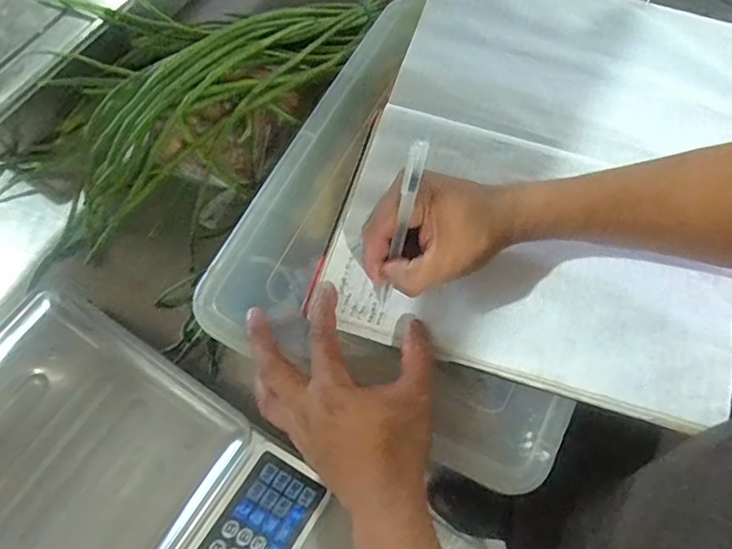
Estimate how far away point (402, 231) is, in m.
0.385
